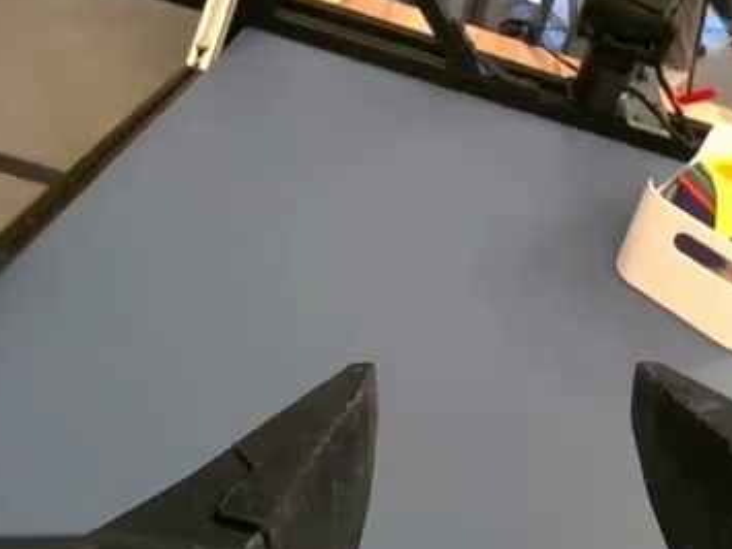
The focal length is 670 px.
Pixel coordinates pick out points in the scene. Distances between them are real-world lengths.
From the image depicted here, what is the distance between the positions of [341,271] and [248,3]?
0.374m

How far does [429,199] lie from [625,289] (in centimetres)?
16.7

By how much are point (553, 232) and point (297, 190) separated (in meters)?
0.202

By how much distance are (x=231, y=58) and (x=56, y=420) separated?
1.310 ft

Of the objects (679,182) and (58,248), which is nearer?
(58,248)

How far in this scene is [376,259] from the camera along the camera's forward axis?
469 millimetres

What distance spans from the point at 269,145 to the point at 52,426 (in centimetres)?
27.9

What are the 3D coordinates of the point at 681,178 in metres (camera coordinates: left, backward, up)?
(-0.251, -0.511, 0.077)

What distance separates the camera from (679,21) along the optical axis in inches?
23.04

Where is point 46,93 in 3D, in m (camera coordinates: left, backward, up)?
(0.870, -2.013, 0.497)

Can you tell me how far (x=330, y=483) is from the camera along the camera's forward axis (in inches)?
3.11

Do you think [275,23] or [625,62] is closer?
[625,62]

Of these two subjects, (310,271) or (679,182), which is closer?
(310,271)

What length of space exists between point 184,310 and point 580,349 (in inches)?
9.78

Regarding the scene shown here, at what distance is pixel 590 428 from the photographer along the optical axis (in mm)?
389

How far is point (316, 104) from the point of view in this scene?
0.608 metres

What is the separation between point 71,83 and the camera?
6.796 feet

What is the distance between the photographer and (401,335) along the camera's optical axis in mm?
419

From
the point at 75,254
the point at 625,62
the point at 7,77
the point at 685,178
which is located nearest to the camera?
the point at 75,254

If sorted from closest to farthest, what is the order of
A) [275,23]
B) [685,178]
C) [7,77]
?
[685,178], [275,23], [7,77]

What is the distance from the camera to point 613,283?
49.4 cm

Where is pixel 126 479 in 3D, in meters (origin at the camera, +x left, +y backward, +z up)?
(0.108, -0.325, -0.094)

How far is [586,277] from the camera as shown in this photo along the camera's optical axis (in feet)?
1.619
